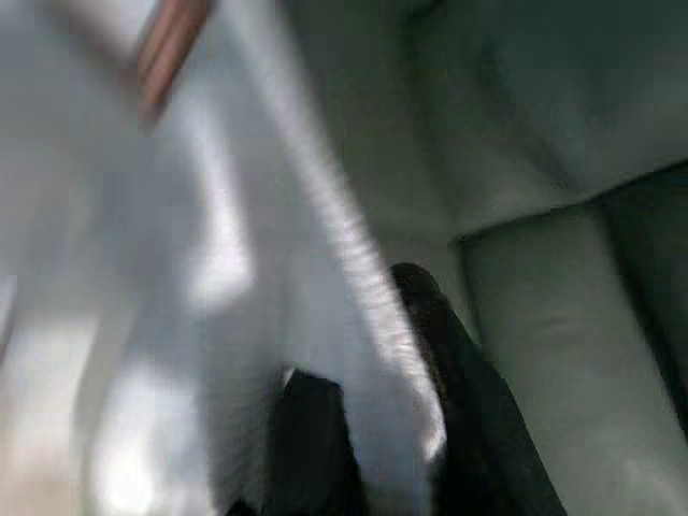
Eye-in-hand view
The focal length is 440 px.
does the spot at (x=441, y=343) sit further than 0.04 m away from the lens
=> Yes
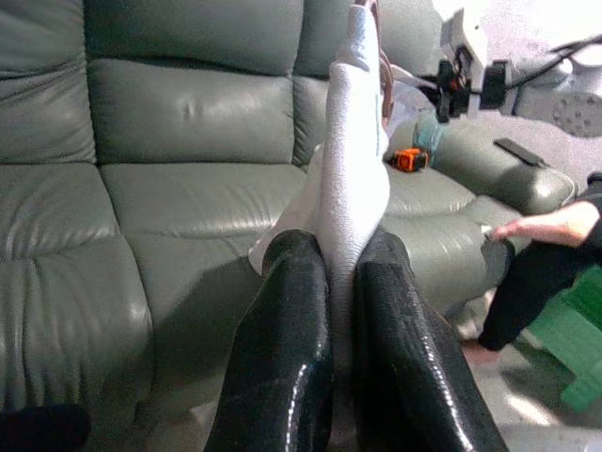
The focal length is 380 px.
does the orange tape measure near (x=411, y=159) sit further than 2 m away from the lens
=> No
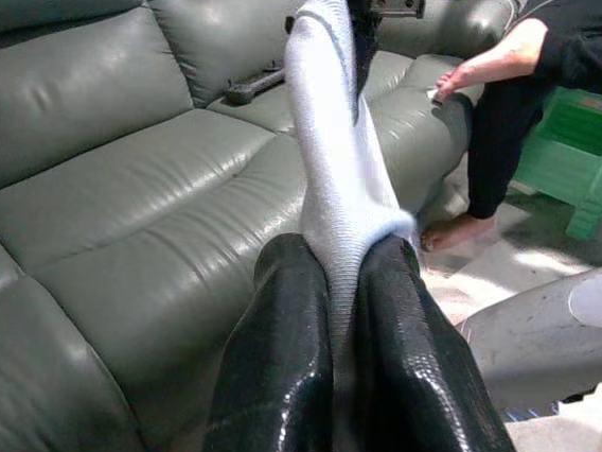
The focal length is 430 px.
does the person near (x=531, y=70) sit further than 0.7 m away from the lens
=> Yes
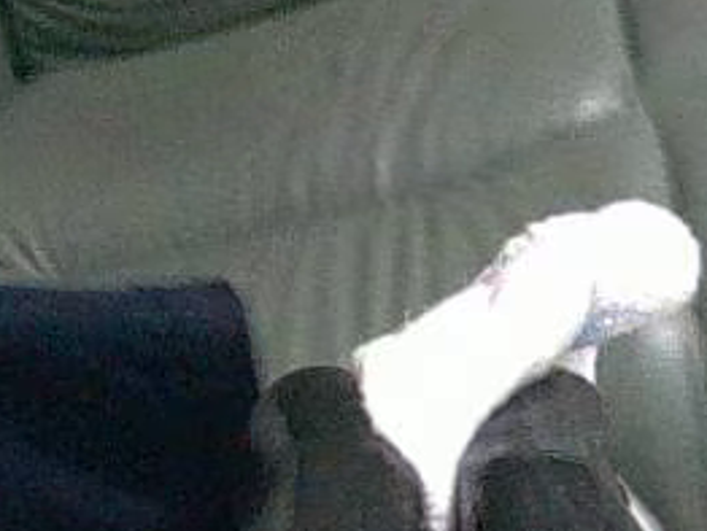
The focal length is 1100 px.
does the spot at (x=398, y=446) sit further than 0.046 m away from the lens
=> Yes
